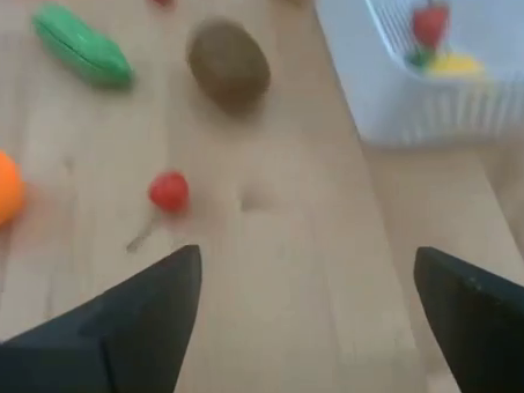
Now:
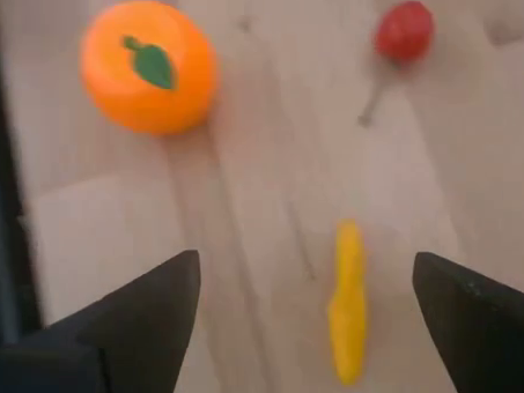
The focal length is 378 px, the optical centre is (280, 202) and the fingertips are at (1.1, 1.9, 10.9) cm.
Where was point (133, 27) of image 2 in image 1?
out of view
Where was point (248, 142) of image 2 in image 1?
[35, 250]
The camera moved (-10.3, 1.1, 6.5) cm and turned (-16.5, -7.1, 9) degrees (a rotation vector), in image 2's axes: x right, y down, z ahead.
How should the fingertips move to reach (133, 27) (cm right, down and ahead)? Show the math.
Same point in image 1: out of view, so can't triangulate
Estimated depth ≈ 14.2 cm
Right of the camera = (x - centre x) · depth / focal length = (133 - 280) · 14.2 / 378 = -5.5 cm
Down from the camera = (y - centre y) · depth / focal length = (27 - 202) · 14.2 / 378 = -6.6 cm
Offset = (right, down, depth) - fingertips = (-5.5, -6.6, 14.2) - (1.1, 1.9, 10.9) = (-6.6, -8.5, 3.3) cm
Is that point where the fingertips would close? no
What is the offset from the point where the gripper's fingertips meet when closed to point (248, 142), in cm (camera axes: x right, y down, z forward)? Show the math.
Same point in image 1: (35, 250)
Lens distortion: small
Without the rotation = (35, 250) rotated by (16.5, 7.1, -9) degrees = (100, 173)
Parallax in x = 100 - 248 = -148 px
Pixels from centre = 100 - 280 = -180 px
Depth = (focal length · move right - pixels from centre · move ahead) / parallax = (378 · (-10.3) - (-180) · 6.5) / (-148) = (-3893.4 - (-1170)) / (-148) = -2723.4 / (-148) = 18.4 cm
Right of the camera = (x - centre x) · depth / focal length = (248 - 280) · 18.4 / 378 = -1.6 cm
Down from the camera = (y - centre y) · depth / focal length = (142 - 202) · 18.4 / 378 = -2.9 cm
Offset = (right, down, depth) - fingertips = (-1.6, -2.9, 18.4) - (1.1, 1.9, 10.9) = (-2.7, -4.8, 7.5) cm
Is that point where the fingertips would close? no
